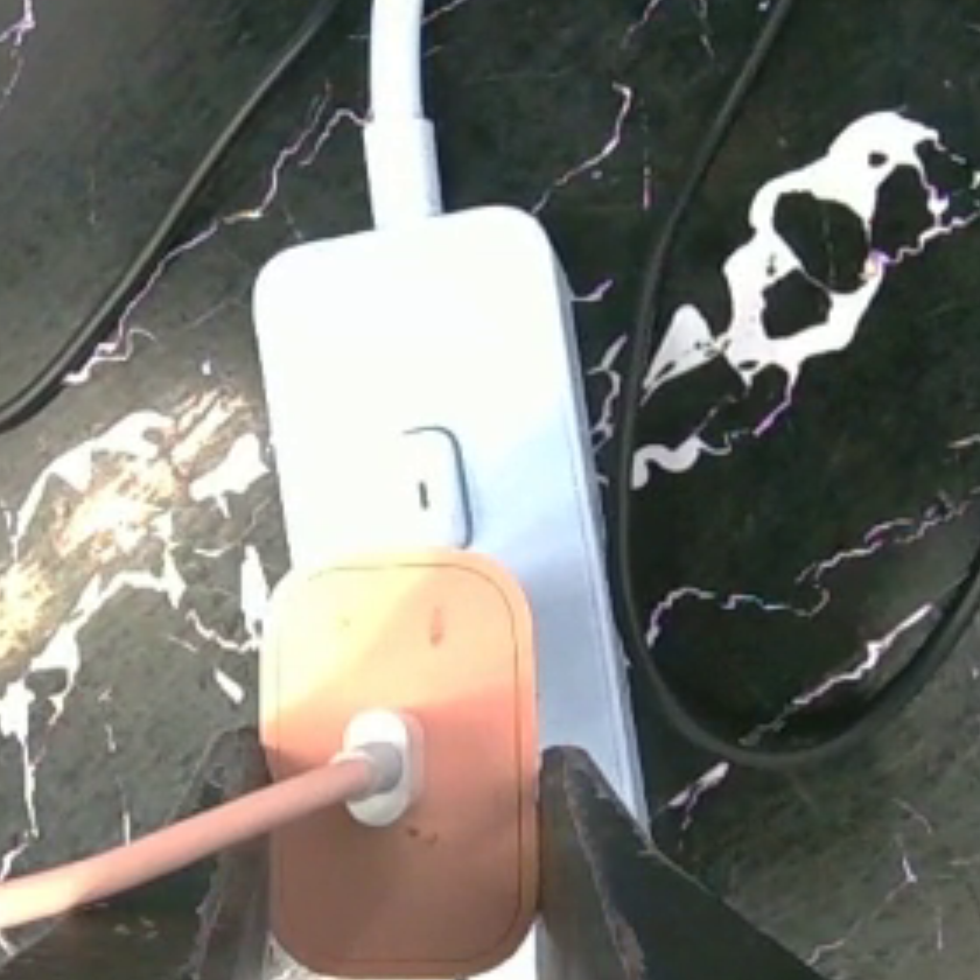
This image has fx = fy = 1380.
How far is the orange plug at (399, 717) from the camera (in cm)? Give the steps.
Actual size ≈ 4.1 cm
Edge pixels: (399, 554), (399, 978)
Size in the image = 978 − 554 = 424 px
Distance from the camera = focal length × actual size ÷ size in the image = 1380 × 4.1 ÷ 424 = 13.3 cm
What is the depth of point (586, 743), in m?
0.190
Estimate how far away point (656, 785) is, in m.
0.215
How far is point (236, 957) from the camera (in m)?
0.090
